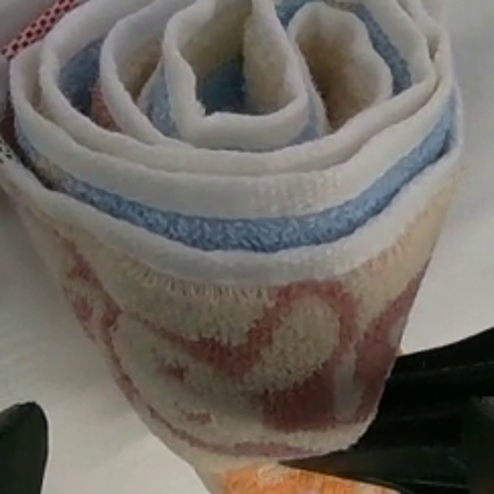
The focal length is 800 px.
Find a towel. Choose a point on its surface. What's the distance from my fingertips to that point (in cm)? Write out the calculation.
Where the fingertips would meet: pixel (255, 408), depth ≈ 14.8 cm
Towel: pixel (220, 129), depth ≈ 11.8 cm
Forward = object depth − fingertip depth = 11.8 − 14.8 = -3.0 cm
Right of the fingertips ≈ -0.4 cm
Down from the fingertips ≈ -4.6 cm
Distance = √(forward² + right² + down²) = √((-3.0)² + (-0.4)² + (-4.6)²) = 5.5 cm
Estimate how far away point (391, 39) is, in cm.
13.4
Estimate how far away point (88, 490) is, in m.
0.229
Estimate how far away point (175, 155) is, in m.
0.111
